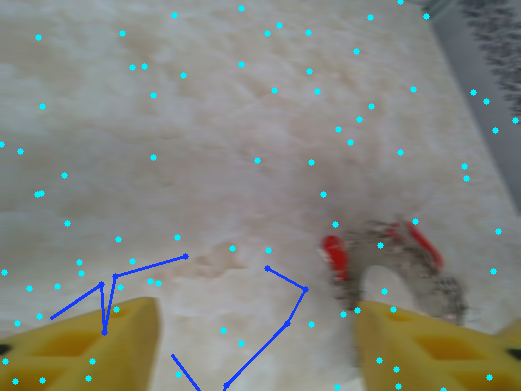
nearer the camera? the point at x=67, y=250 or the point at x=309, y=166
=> The point at x=67, y=250.
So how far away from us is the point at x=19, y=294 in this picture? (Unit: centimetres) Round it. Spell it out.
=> Twenty centimetres.
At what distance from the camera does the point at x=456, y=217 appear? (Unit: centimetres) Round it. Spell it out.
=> Forty-seven centimetres.
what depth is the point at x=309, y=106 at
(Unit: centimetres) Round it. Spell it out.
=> Thirty-nine centimetres.
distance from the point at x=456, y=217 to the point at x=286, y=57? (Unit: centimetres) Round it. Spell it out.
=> Thirty-four centimetres.
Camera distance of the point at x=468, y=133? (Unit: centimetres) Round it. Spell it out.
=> Fifty-eight centimetres.
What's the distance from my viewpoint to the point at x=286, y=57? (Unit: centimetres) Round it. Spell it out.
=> Forty centimetres.
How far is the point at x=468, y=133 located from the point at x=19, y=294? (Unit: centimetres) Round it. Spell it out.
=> Sixty-nine centimetres.
